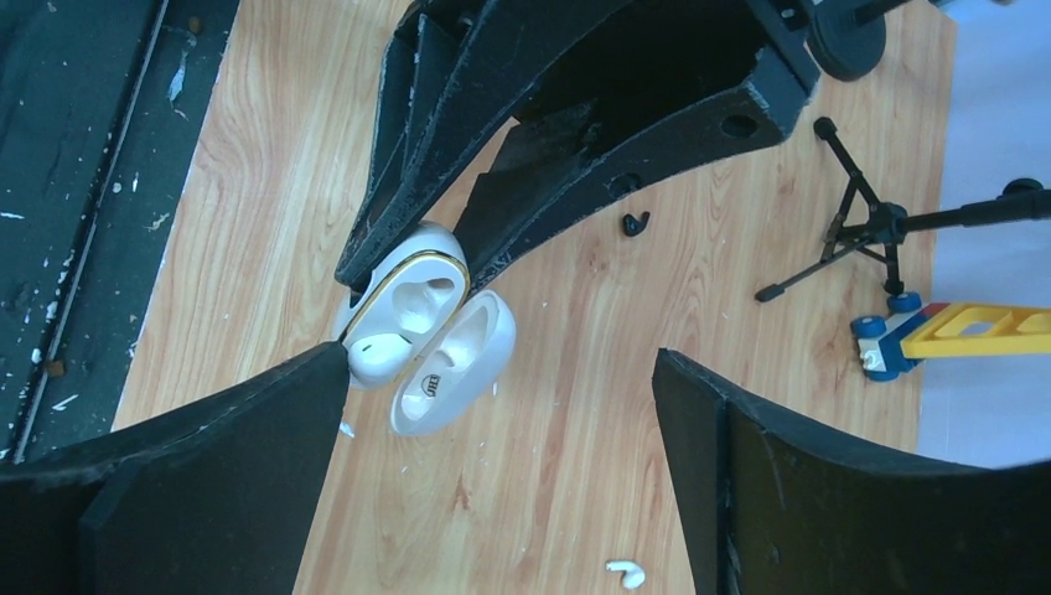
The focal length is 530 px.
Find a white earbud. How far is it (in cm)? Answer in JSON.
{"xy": [381, 352], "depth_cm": 14.7}
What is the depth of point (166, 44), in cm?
30.4
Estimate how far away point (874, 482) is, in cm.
5.6
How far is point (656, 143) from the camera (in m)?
0.128
